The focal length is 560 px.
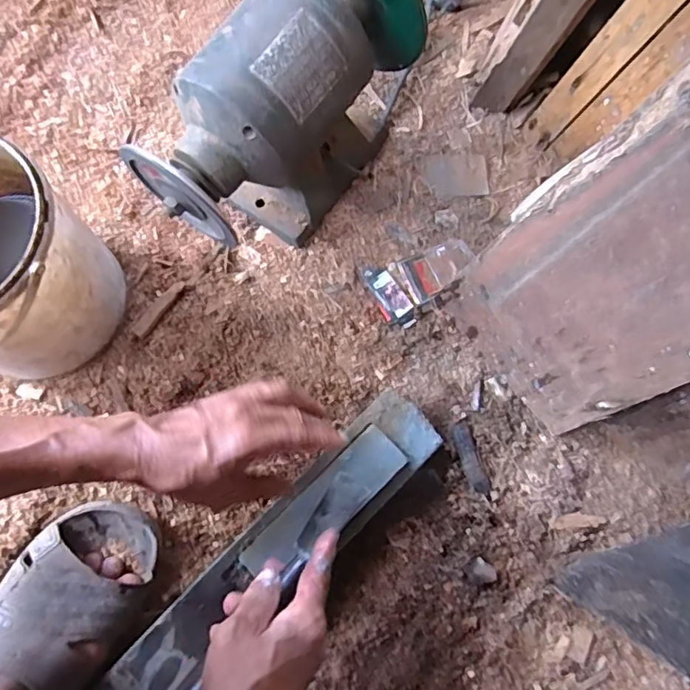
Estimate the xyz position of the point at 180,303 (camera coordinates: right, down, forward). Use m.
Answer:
(-0.176, -0.044, 0.600)

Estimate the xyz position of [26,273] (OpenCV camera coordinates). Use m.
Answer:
(-0.242, -0.054, 0.427)

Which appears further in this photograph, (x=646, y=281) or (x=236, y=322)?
(x=236, y=322)

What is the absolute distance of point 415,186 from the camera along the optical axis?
629 millimetres

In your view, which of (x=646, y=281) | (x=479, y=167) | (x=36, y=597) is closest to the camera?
(x=646, y=281)

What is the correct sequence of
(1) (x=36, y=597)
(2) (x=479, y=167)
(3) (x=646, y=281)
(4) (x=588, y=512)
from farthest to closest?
1. (2) (x=479, y=167)
2. (4) (x=588, y=512)
3. (1) (x=36, y=597)
4. (3) (x=646, y=281)

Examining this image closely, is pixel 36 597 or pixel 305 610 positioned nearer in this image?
pixel 305 610

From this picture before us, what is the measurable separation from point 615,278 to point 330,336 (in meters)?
0.276

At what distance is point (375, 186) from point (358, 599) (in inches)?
17.10

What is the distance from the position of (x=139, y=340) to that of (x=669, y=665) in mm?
602

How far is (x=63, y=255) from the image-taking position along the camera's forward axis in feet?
1.554

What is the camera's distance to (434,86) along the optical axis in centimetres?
66.4

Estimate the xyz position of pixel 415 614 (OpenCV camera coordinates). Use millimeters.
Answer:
(68, 258, 539)

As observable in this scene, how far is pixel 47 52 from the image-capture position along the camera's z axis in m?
0.666

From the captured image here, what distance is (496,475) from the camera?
1.862 feet

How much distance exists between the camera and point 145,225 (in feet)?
2.050

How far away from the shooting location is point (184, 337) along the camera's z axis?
58.9 centimetres

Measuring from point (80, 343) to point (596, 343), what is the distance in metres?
0.479

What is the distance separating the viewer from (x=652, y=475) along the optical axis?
568mm

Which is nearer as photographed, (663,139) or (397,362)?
(663,139)

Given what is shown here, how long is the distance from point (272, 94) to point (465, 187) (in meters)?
0.263

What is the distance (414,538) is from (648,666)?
9.43 inches

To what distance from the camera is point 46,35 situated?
26.25 inches
